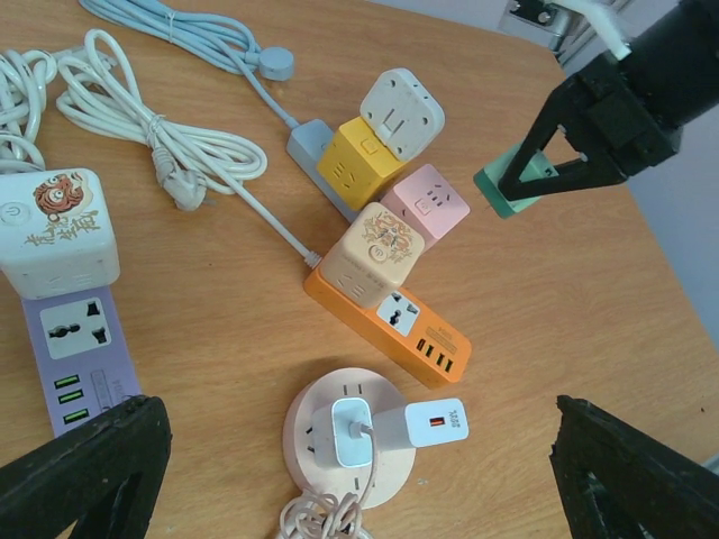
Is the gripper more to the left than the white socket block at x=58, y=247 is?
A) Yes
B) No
B) No
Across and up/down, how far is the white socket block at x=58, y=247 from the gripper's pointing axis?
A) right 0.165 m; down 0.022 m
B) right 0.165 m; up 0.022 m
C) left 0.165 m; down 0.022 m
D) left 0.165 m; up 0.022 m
C) left 0.165 m; down 0.022 m
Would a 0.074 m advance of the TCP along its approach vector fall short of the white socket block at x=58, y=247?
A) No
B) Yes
B) Yes
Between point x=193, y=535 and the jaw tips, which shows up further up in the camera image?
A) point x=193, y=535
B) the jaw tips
B) the jaw tips
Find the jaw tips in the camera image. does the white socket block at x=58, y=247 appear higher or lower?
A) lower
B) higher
B) higher
